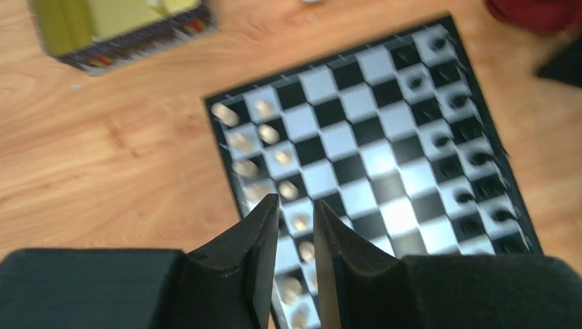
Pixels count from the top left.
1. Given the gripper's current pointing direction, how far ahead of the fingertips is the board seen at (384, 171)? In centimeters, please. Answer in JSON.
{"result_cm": 11.4}
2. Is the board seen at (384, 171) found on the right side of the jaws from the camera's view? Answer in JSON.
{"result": true}
